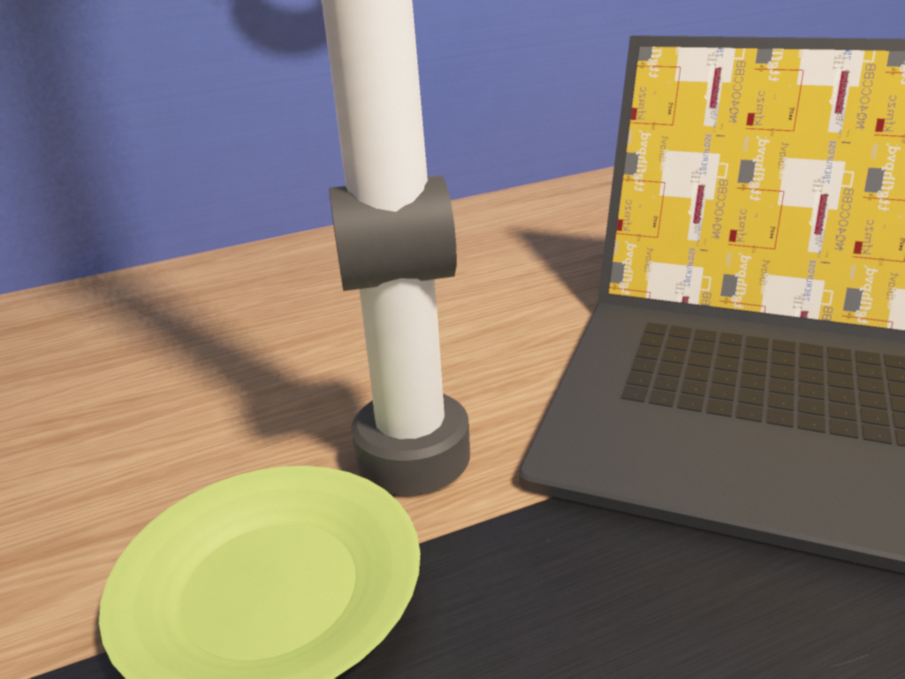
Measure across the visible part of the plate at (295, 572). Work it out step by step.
Physical size ≈ 16.5 cm
Edges: (111, 572), (418, 572)
Size in the image = 418 − 111 = 307 px
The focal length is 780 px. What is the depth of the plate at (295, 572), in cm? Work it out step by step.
Depth = focal length × physical size ÷ size in the image = 780 × 16.5 ÷ 307 = 41.9 cm
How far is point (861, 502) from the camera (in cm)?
44.2
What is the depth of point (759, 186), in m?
0.606
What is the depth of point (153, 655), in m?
0.375
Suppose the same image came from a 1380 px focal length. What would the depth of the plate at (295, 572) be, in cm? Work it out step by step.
Depth = focal length × physical size ÷ size in the image = 1380 × 16.5 ÷ 307 = 74.2 cm
